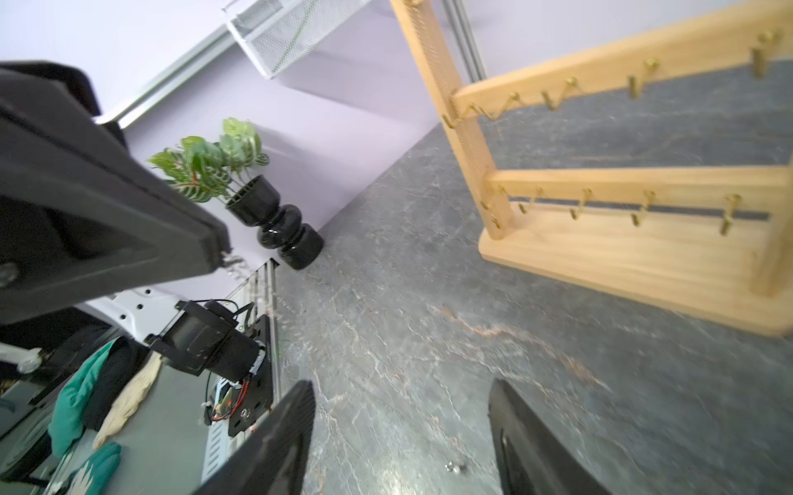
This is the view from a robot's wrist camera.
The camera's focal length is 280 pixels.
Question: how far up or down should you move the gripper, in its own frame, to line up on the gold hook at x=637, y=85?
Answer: up 0.091 meters

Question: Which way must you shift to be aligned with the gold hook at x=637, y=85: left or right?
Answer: right

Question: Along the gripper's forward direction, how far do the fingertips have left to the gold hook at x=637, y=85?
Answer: roughly 0.109 meters

